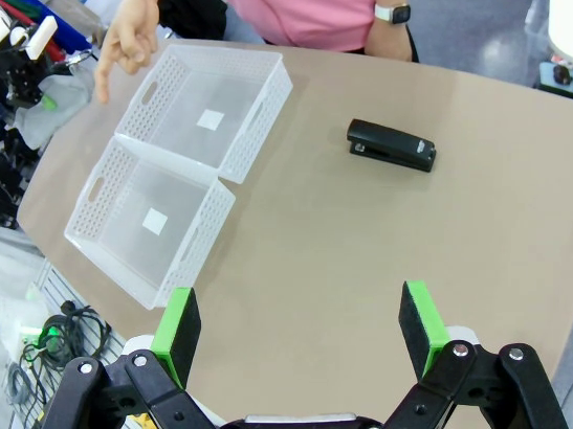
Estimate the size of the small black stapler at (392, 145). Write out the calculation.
True span ~ 11.8 cm
Edges: (347, 134), (435, 156)
Span in the image = sqrt((435 - 347)**2 + (156 - 134)**2) = 91 px
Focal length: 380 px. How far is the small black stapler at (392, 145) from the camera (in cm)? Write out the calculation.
Depth = focal length * true span / span in the image = 380 * 11.8 / 91 = 49.3 cm
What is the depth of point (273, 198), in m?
0.559
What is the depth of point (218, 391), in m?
0.472
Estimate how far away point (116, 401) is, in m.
0.085
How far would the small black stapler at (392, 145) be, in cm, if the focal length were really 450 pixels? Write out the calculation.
Depth = focal length * true span / span in the image = 450 * 11.8 / 91 = 58.4 cm
